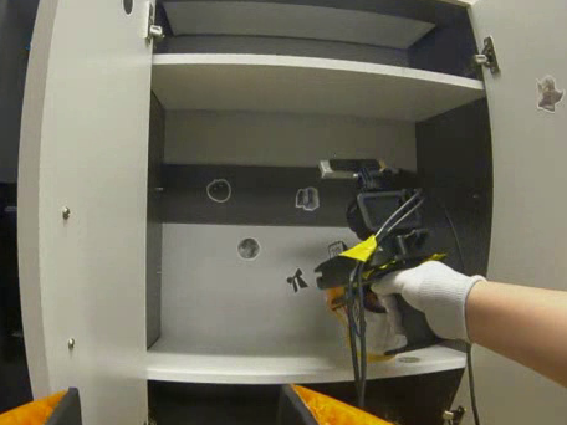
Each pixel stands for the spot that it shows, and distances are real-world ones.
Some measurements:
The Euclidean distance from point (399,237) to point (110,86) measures 31.6 cm.
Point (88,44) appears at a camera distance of 23.5 cm.
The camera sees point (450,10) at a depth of 55.2 cm.
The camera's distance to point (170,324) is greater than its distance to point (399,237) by 31.9 cm.
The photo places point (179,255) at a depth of 71.4 cm.
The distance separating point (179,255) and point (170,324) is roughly 15.8 cm.
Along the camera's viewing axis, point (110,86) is 29.0 cm out.
